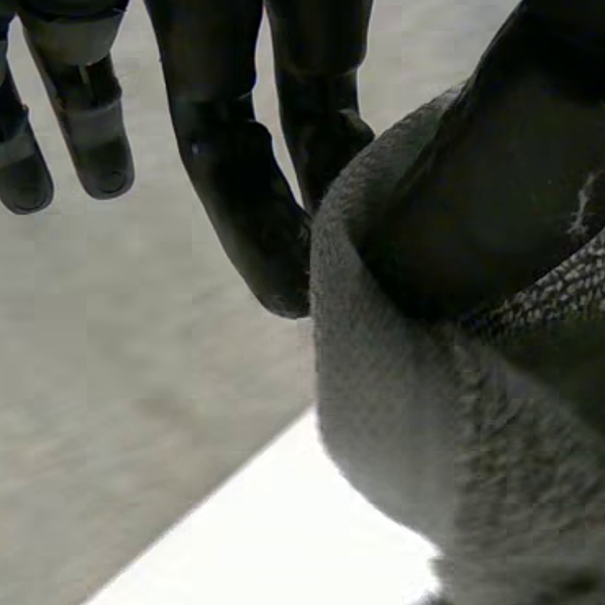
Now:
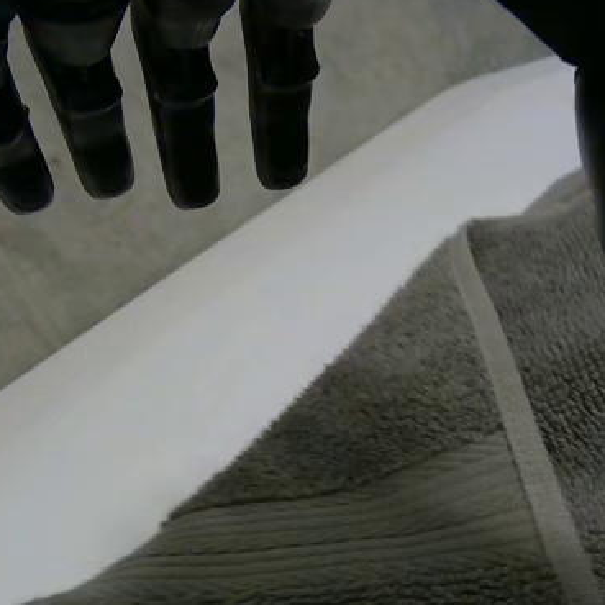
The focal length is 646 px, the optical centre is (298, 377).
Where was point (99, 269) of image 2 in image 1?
[229, 422]
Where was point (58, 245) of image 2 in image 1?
[192, 404]
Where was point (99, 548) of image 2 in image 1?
out of view
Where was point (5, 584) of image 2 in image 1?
out of view
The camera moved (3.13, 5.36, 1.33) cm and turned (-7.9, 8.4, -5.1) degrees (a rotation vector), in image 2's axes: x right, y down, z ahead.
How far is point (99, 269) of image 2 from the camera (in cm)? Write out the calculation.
Same point in image 1: (229, 422)
Lens distortion: small
Without the rotation = (229, 422) rotated by (7.9, -8.4, 5.1) degrees = (131, 322)
Parallax in y = 322 - 269 = 53 px
Pixels from centre = 322 - 377 = -55 px
Depth = (focal length * move down - pixels from centre * move ahead) / parallax = (646 * 5.36 - (-55) * 1.33) / 53 = (3462.56 - (-73.15)) / 53 = 3535.71 / 53 = 66.7 cm
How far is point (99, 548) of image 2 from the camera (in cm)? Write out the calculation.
Same point in image 1: out of view, so can't triangulate
Depth by eye ~ 29.2 cm
